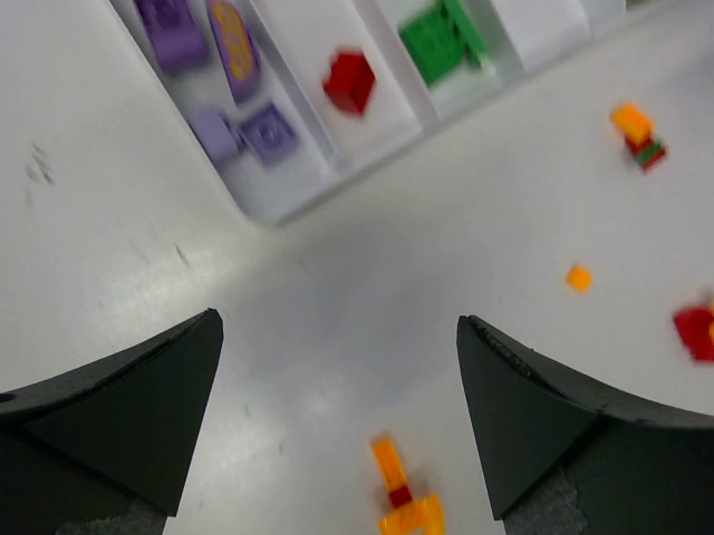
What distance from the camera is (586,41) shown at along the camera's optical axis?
0.34 metres

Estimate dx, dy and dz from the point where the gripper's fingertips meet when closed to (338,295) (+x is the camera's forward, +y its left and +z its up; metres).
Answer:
(0.180, 0.007, -0.002)

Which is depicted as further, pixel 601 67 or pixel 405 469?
pixel 601 67

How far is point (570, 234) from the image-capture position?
37.1 cm

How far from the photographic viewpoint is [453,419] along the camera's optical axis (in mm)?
350

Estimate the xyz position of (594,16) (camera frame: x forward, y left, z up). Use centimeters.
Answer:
(36.3, -20.0, 21.4)

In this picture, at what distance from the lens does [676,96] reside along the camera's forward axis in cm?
39.4

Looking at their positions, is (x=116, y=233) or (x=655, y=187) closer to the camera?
(x=116, y=233)

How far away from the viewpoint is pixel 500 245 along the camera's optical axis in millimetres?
358

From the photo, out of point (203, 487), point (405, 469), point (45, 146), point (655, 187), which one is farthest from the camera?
point (655, 187)

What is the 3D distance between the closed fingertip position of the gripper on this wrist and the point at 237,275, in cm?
18.3

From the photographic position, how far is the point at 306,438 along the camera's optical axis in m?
0.33

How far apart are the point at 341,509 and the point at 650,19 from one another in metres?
0.49

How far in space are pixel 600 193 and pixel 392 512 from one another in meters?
0.32

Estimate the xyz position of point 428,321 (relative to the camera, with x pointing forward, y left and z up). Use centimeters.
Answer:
(34.5, -5.8, -4.1)

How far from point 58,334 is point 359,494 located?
24.4cm

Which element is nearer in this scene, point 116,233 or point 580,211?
point 116,233

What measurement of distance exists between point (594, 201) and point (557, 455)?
35.7cm

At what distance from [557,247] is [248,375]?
10.69 inches

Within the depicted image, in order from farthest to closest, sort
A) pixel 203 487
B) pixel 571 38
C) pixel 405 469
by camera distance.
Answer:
pixel 571 38 → pixel 405 469 → pixel 203 487

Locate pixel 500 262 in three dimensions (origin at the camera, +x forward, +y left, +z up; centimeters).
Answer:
(35.8, -11.9, 0.6)

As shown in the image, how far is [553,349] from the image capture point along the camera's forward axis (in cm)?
36.9

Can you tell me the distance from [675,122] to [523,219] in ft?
0.59

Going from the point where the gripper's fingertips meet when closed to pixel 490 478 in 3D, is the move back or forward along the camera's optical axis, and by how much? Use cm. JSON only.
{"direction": "back", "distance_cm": 3.3}

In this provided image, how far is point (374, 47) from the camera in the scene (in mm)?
329

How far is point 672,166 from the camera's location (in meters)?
0.39

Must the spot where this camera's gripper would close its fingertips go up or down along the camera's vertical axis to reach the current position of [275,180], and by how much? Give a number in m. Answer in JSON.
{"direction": "up", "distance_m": 0.083}
